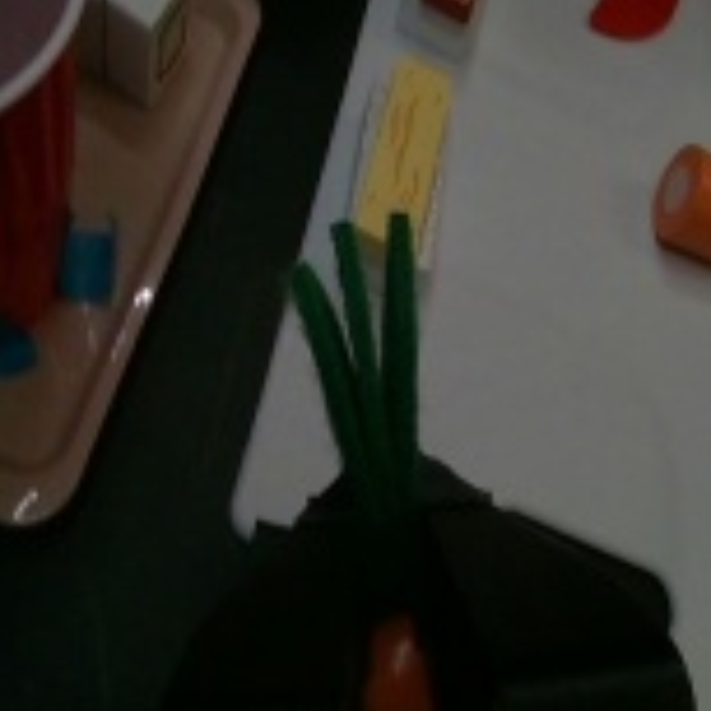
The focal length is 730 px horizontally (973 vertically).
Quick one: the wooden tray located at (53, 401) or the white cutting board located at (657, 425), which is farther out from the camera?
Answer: the white cutting board
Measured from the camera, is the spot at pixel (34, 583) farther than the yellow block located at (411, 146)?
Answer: no
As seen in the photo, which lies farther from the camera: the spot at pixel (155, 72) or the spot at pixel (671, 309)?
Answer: the spot at pixel (671, 309)
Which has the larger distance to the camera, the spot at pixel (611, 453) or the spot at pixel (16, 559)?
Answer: the spot at pixel (611, 453)
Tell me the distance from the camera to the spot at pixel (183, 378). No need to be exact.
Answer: 27 cm
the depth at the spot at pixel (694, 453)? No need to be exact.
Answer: 31 cm
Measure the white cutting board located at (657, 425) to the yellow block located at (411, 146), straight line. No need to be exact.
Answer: 14 cm
